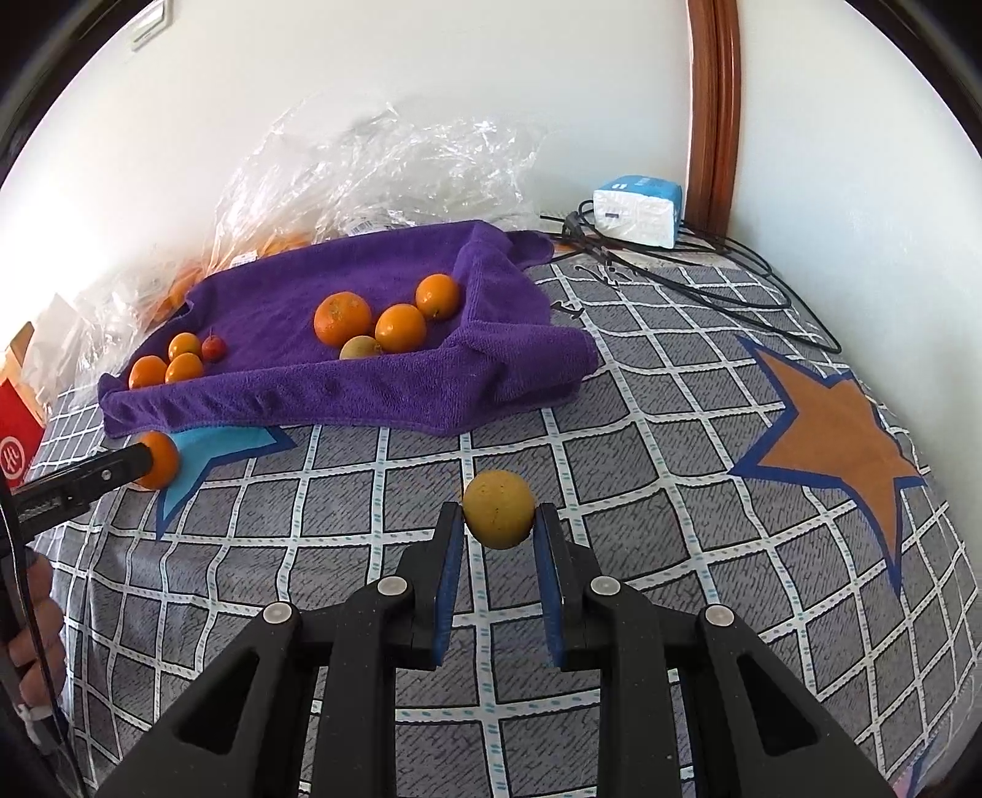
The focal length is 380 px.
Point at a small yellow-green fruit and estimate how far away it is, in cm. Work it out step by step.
Pixel: (499, 503)
Endpoints: (498, 470), (498, 549)
Span in the image = 549 - 470 = 79 px
Actual span ≈ 2.4 cm
Distance = focal length × actual span / span in the image = 380 × 2.4 / 79 = 11.5 cm
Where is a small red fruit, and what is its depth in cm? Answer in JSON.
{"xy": [213, 350], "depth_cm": 24.5}
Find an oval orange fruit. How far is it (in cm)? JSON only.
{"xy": [400, 331], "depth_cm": 21.5}
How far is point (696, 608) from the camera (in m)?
0.110
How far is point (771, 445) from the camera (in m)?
0.161
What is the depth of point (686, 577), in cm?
11.9
